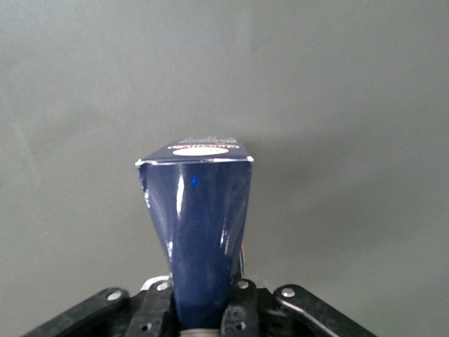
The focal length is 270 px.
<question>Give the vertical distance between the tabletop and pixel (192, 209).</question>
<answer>17.5 cm</answer>
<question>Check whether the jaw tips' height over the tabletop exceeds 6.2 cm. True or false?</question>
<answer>True</answer>
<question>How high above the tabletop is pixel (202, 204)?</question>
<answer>17.4 cm</answer>
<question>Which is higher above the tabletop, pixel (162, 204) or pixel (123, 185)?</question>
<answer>Pixel (162, 204)</answer>
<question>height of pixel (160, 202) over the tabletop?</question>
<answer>17.1 cm</answer>
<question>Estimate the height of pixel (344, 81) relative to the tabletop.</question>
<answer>0.0 cm</answer>
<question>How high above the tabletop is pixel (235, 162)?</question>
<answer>16.9 cm</answer>
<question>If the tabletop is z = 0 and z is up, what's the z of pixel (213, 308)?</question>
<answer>18.0 cm</answer>
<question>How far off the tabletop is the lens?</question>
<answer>27.1 cm</answer>
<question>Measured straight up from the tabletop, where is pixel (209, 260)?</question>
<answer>17.6 cm</answer>
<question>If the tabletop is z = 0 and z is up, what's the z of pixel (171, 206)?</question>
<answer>17.3 cm</answer>
